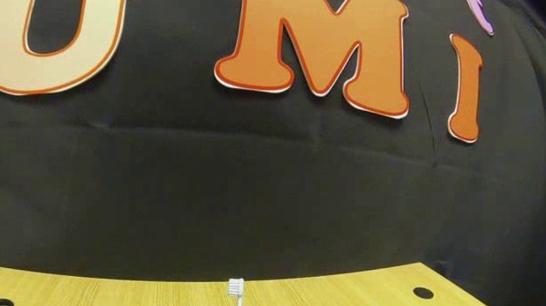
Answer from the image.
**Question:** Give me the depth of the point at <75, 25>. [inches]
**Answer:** around 12.5 inches

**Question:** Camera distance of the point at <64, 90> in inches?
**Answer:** around 13.3 inches

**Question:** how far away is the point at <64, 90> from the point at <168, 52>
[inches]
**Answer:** around 6.8 inches

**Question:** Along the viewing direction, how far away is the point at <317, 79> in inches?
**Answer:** around 18.2 inches

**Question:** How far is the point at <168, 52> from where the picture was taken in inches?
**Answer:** around 15.0 inches

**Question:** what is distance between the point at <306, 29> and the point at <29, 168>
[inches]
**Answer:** around 21.0 inches

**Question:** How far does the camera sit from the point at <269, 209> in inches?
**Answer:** around 19.6 inches

